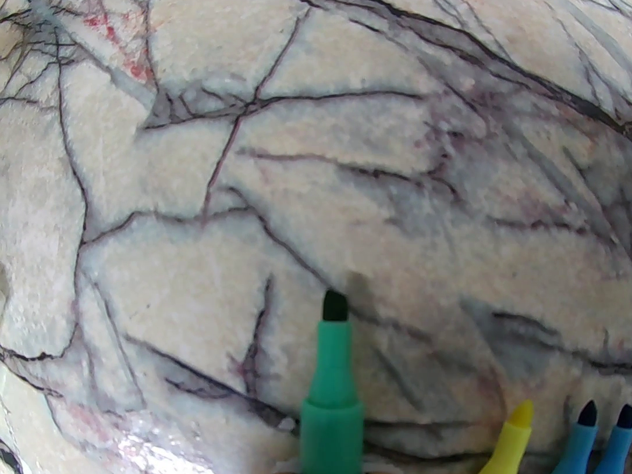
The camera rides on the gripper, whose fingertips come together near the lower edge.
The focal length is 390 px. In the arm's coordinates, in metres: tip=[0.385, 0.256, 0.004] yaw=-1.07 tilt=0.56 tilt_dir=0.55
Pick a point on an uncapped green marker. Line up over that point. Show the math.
Uncapped green marker: at (332, 406)
Going straight down, the gripper lands at: (344, 459)
Offset right in the image: about -0.003 m
Offset up in the image: about 0.018 m
Image right, in the arm's axes = (cos(yaw), sin(yaw)) = (cos(-1.07), sin(-1.07)) = (0.480, -0.877)
Image up, in the arm's axes = (-sin(yaw), cos(yaw)) = (0.877, 0.480)
Move = offset right * image right + offset up * image up = -0.003 * (0.480, -0.877) + 0.018 * (0.877, 0.480) = (0.014, 0.011) m
Target = tip + move = (0.385, 0.256) + (0.014, 0.011) = (0.399, 0.267) m
Length of the move = sqrt(0.014^2 + 0.011^2) = 0.018 m
Already lined up (within 0.02 m)? 0.018 < 0.02, so yes
